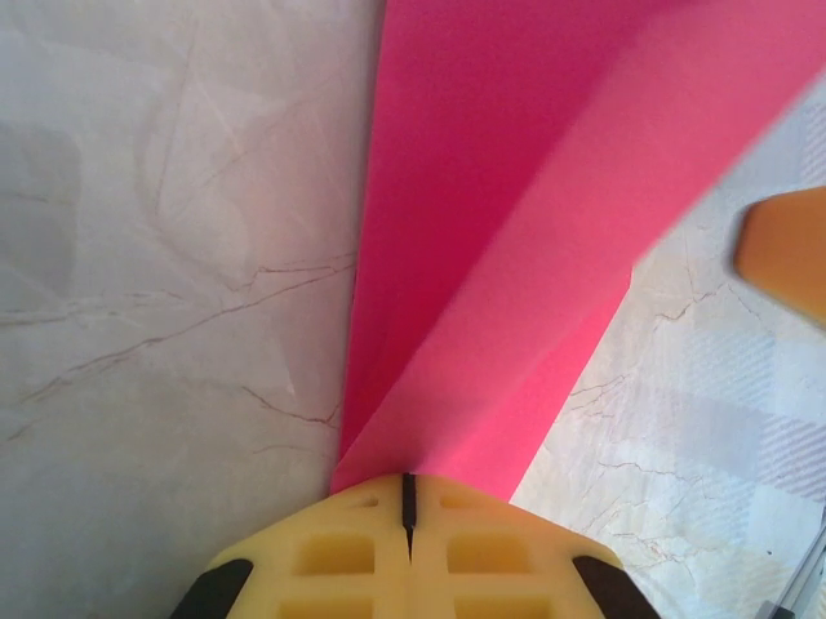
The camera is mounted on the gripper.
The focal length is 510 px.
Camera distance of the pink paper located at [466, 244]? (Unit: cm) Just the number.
7.9

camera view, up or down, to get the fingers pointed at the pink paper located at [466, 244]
up

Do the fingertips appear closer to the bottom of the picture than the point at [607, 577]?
no

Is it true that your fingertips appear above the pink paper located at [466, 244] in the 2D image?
no

